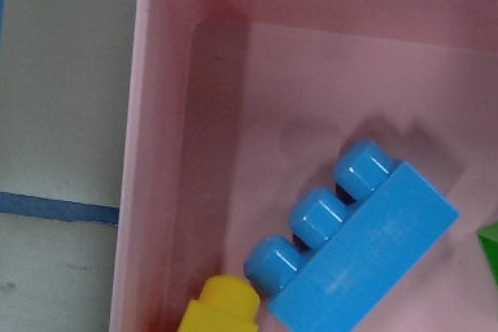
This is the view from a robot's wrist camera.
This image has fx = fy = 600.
Tell me how long the blue block is, end to end. Use a full sentence.
=> Measured end to end, the blue block is approximately 9 centimetres.
To pick up the blue block, how wide is it across? Use a full sentence.
=> Width-wise, the blue block comes in at 6 centimetres.
depth from camera for the blue block
Use a full sentence.
=> Judging by eye, the blue block is 28 centimetres from the camera.
